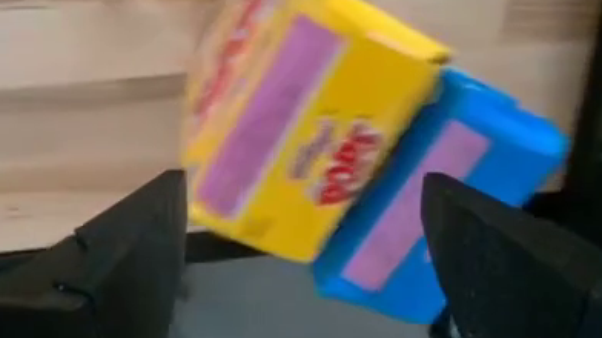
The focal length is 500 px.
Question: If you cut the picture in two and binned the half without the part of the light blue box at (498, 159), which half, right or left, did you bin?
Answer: Left.

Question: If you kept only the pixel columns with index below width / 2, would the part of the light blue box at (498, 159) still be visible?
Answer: No.

